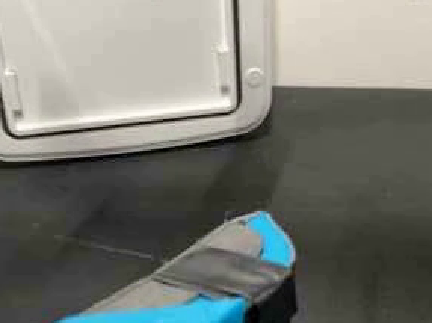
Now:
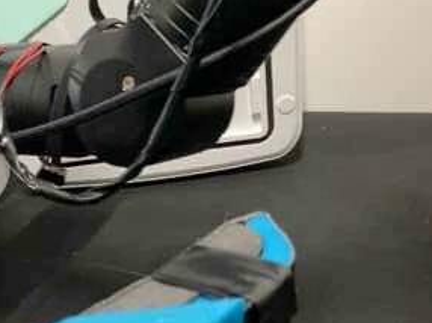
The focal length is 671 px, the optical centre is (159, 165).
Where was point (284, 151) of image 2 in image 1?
[252, 125]
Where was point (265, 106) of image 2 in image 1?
[232, 78]
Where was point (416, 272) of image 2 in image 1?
[375, 244]
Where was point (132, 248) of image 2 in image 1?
[95, 221]
